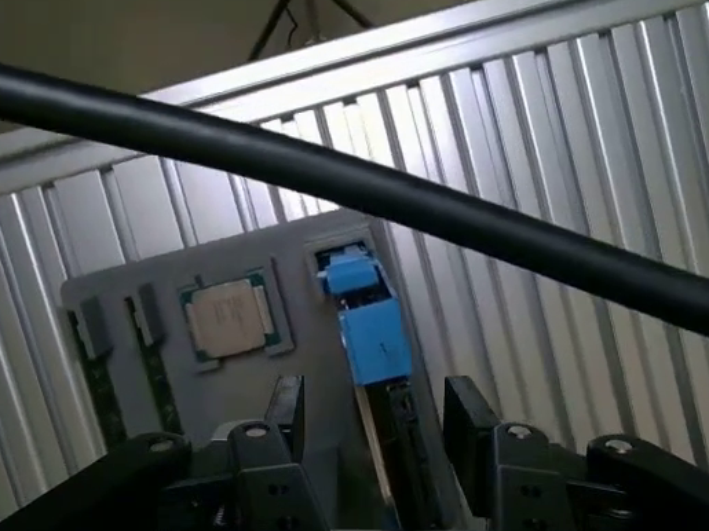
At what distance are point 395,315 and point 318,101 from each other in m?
0.195

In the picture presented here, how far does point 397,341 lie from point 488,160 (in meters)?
0.192

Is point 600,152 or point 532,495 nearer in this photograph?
point 532,495

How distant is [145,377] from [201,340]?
38 mm

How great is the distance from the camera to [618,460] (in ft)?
0.323

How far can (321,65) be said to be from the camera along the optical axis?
32.8 cm

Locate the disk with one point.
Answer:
[369, 326]

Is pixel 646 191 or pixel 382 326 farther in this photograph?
pixel 646 191

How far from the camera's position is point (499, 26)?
1.083 feet

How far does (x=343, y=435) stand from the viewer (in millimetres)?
341

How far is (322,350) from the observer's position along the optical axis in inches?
13.20

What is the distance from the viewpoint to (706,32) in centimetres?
33.4

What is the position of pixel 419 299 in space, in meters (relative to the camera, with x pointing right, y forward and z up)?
(0.040, 0.342, -0.021)

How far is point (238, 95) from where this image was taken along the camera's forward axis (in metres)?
0.330

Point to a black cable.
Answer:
(335, 190)

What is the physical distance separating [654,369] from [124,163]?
0.359 metres

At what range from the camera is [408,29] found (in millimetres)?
327

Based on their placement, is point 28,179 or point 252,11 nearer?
point 28,179

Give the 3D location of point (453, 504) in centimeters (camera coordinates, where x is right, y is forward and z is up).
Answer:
(6.3, 35.1, -15.2)
